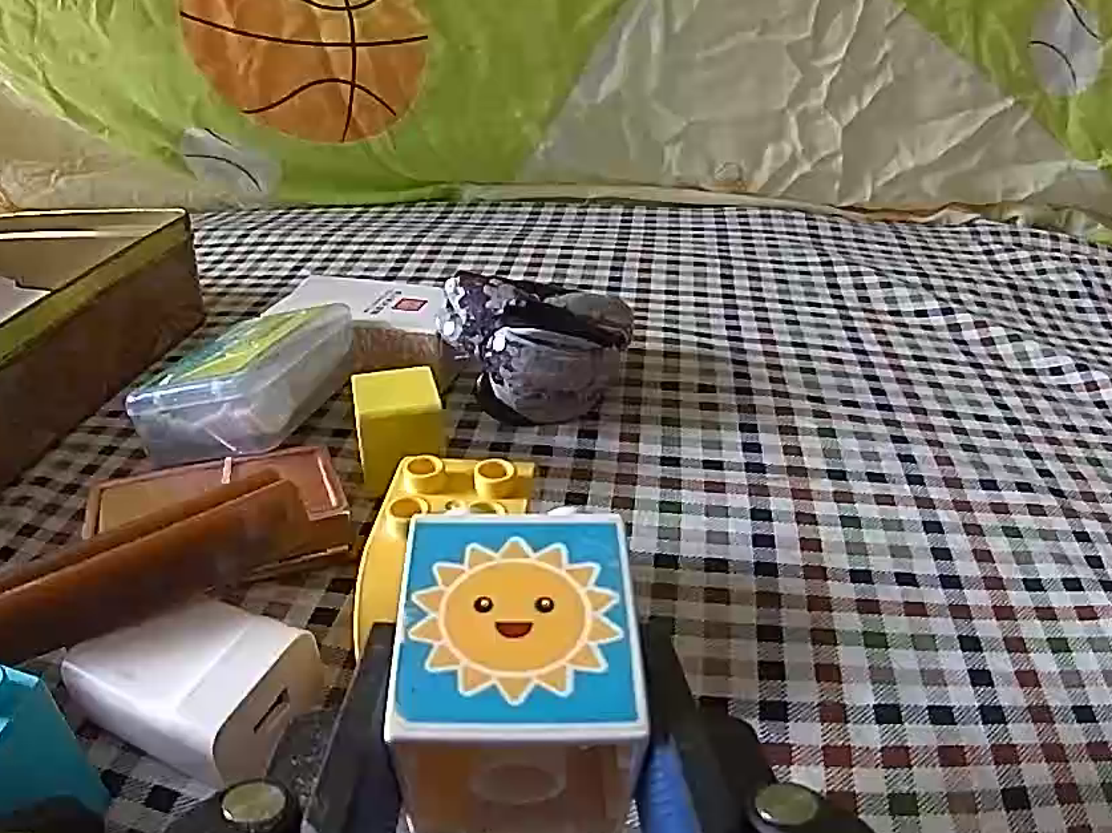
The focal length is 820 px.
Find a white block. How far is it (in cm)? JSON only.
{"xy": [210, 682], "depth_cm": 15.0}
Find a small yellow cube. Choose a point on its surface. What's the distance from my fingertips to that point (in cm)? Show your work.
Where the fingertips would meet: pixel (518, 661), depth ≈ 12.9 cm
Small yellow cube: pixel (395, 405), depth ≈ 22.9 cm
Ahead = object depth - fingertip depth = 22.9 - 12.9 = 10.0 cm
Right of the fingertips ≈ -3.4 cm
Down from the fingertips ≈ -4.5 cm
Distance = √(ahead² + right² + down²) = √(10.0² + (-3.4)² + (-4.5)²) = 11.5 cm
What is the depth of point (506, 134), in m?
0.466
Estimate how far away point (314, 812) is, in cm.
7.7
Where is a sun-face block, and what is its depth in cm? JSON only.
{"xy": [513, 718], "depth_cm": 9.2}
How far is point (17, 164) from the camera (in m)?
0.499
